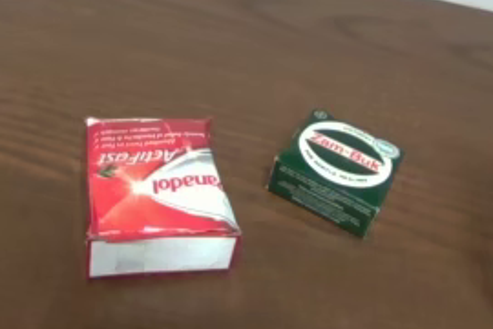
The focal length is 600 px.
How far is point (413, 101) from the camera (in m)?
0.450
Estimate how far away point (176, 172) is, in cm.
29.1
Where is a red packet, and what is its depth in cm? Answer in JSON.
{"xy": [163, 229], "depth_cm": 26.7}
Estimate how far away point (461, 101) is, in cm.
46.2
